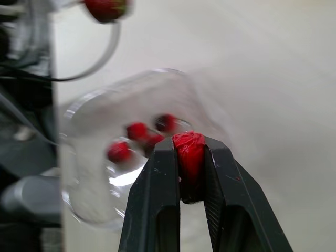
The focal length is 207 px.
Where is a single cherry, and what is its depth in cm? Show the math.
Position in the image: (190, 158)
Edges: (187, 131), (197, 201)
Span in pixels = √((197 - 187)² + (201 - 131)²) = 71 px
Real span ≈ 2.8 cm
Distance = focal length · real span / span in pixels = 207 · 2.8 / 71 = 8.2 cm
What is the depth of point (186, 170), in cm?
7.7
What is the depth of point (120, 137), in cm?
30.4
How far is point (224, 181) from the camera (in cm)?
6.3
